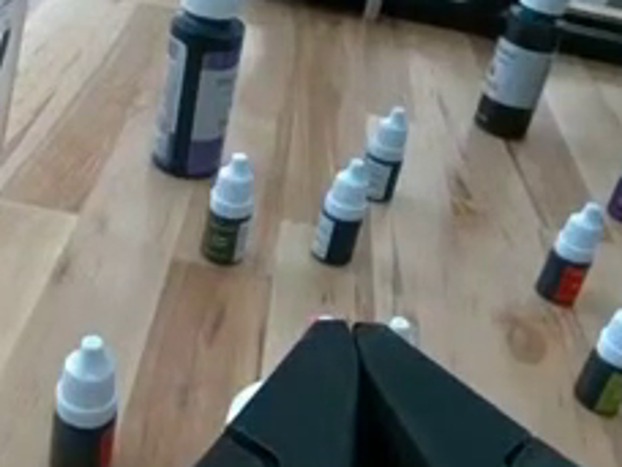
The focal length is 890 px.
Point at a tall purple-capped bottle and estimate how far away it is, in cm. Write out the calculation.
Position in the image: (203, 61)
Endpoints: (167, 44), (240, 56)
Span in the image = √((240 - 167)² + (56 - 44)²) = 74 px
Actual span ≈ 3.4 cm
Distance from the camera = focal length · actual span / span in the image = 890 · 3.4 / 74 = 40.9 cm
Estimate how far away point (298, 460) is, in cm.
6.9
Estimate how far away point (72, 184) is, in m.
0.41
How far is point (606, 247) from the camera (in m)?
0.46
